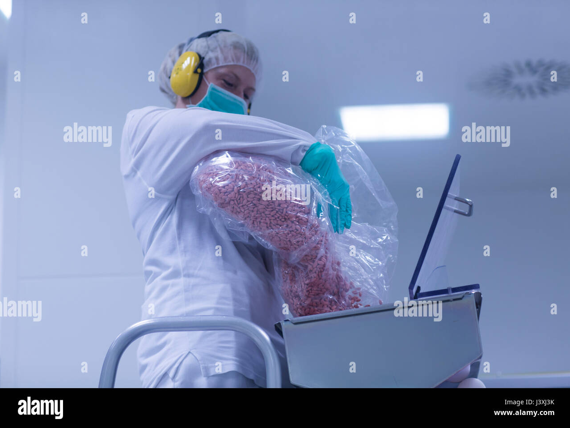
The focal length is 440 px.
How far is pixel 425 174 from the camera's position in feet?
9.73

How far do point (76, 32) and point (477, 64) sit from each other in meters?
2.24

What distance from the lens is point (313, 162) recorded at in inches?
41.3

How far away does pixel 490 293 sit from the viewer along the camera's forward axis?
122 inches

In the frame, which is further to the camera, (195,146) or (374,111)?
(374,111)

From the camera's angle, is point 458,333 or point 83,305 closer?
point 458,333

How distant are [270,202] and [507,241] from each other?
8.83 feet

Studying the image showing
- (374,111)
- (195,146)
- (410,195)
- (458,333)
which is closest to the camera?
(458,333)

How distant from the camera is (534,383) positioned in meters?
2.01

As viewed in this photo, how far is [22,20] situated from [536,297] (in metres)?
3.67

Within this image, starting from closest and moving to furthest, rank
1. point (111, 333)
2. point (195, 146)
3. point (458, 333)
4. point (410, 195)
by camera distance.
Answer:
point (458, 333)
point (195, 146)
point (111, 333)
point (410, 195)

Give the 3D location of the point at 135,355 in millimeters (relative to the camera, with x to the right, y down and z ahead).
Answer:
(-736, 695, 2156)

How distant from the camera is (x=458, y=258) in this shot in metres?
3.10

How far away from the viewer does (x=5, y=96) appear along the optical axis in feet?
13.7

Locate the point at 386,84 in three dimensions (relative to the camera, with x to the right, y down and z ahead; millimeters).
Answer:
(581, -741, 2508)

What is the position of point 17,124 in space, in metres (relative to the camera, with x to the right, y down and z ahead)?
(-1.42, -0.48, 2.34)

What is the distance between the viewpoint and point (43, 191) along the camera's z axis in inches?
90.0

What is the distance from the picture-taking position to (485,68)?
8.22 feet

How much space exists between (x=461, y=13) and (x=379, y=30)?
461mm

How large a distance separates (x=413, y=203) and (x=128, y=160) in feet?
7.57

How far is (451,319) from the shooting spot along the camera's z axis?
0.81m

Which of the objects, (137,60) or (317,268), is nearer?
(317,268)

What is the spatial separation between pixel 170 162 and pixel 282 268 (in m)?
0.37
